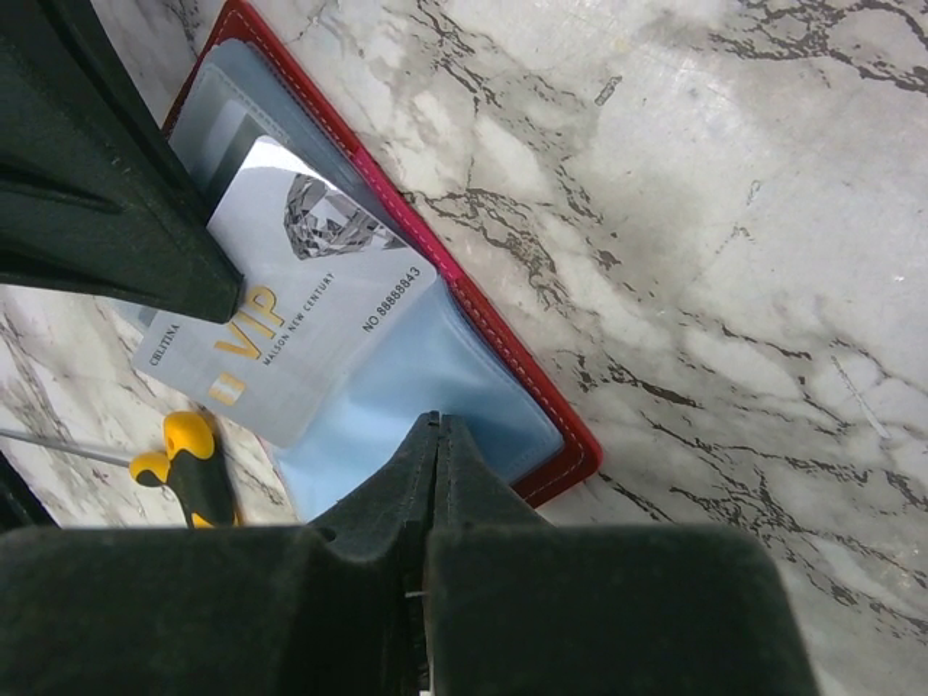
**how far the card holder at (543, 479) from gripper fingers**
The card holder at (543, 479) is 1.1in away.

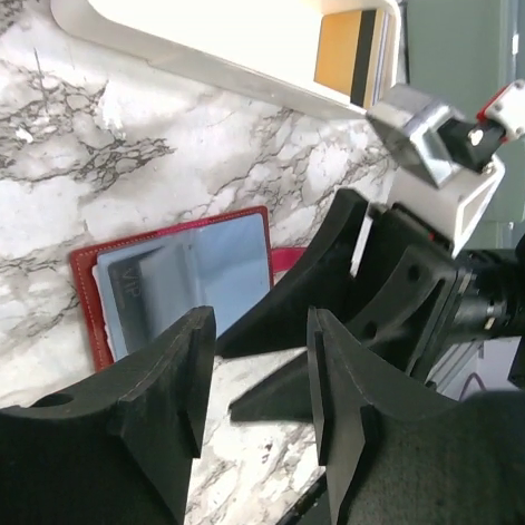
**how far the small red folding card holder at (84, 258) from gripper fingers**
The small red folding card holder is 6.2in away.

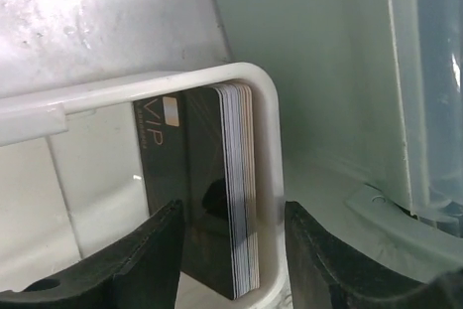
**how far the white plastic tray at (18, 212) from gripper fingers**
The white plastic tray is 3.4in away.

